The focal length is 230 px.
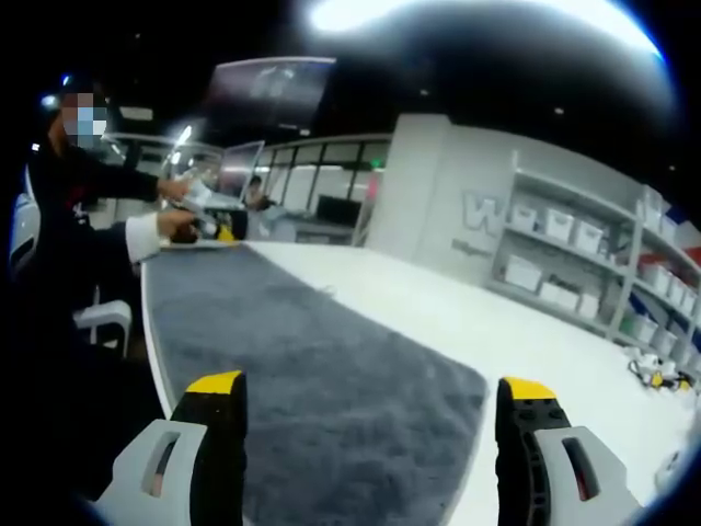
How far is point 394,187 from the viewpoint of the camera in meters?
2.95

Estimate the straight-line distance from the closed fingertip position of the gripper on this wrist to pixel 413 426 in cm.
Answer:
10.7

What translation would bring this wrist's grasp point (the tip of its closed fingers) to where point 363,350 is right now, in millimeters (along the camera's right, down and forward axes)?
(-13, 48, 172)

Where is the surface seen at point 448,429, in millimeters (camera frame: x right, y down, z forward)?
(82, 152, 179)

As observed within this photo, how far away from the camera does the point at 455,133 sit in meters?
2.61

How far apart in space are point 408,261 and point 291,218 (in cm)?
152.4

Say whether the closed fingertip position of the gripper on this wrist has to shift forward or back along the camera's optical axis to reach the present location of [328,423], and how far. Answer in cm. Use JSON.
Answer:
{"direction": "forward", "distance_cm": 3.8}

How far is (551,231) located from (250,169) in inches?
88.79

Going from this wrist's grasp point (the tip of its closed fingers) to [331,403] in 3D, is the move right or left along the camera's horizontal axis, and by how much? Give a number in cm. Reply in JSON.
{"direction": "left", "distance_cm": 4.2}

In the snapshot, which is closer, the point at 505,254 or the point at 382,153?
the point at 505,254

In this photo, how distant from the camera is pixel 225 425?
0.06 meters

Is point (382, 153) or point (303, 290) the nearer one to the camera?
point (303, 290)

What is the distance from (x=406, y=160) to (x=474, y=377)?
3.07m

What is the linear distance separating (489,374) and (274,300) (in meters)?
0.37

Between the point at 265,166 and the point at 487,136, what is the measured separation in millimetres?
5628

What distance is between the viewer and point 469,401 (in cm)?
22.5

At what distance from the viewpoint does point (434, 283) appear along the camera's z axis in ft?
2.89

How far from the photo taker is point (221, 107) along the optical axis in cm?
65.3

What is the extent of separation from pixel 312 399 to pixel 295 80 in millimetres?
974

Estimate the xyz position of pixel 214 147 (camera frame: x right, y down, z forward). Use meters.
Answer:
(-3.732, -3.120, 4.266)

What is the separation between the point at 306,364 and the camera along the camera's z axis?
0.24 meters

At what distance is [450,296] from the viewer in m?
0.74

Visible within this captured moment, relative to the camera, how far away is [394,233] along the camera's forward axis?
117.84 inches

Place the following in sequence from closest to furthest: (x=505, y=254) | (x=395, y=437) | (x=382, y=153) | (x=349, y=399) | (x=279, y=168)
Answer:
(x=395, y=437) < (x=349, y=399) < (x=505, y=254) < (x=382, y=153) < (x=279, y=168)

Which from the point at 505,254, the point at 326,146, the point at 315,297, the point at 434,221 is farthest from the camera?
the point at 326,146

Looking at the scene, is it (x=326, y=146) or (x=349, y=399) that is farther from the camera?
(x=326, y=146)

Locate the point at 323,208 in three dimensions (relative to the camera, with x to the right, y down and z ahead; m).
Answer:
(-0.719, -1.134, 3.967)
